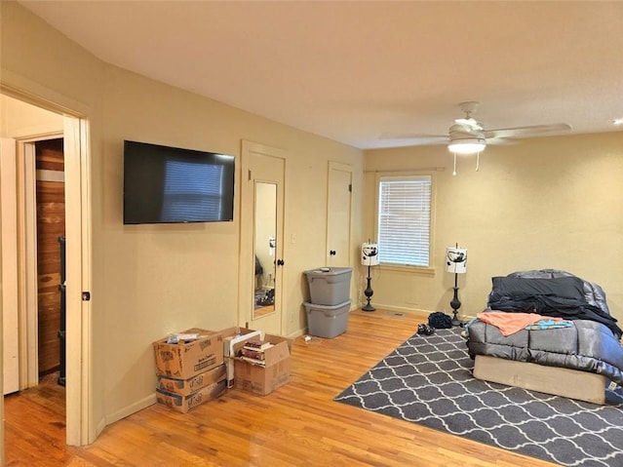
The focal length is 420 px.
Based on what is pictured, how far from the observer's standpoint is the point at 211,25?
2.24 metres

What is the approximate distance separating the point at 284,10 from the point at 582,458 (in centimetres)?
313

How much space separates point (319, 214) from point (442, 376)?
2.52 metres

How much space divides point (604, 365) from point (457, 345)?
1.66 meters

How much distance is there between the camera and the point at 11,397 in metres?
3.35

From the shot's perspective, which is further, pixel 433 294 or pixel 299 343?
pixel 433 294

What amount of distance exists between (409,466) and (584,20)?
263 centimetres

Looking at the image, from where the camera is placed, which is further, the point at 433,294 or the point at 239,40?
the point at 433,294

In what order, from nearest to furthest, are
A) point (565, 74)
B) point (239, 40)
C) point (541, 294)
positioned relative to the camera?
point (239, 40) < point (565, 74) < point (541, 294)

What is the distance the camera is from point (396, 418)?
3.07 meters

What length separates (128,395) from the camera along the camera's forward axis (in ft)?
10.1

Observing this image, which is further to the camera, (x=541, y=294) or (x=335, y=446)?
(x=541, y=294)

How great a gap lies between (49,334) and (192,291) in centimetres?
140

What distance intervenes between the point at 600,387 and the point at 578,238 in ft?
8.12

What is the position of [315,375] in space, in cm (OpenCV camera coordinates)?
(4, 132, 385)

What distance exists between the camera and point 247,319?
4.25 metres

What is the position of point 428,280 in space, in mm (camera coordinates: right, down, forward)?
(1748, 699, 6228)

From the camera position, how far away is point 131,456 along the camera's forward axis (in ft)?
8.39

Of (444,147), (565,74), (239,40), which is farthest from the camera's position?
(444,147)

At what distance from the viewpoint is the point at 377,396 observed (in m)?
3.44

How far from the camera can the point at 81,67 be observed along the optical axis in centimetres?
257

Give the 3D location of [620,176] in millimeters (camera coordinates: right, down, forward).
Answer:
(3703, -677, 4991)

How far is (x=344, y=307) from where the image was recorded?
5214 mm
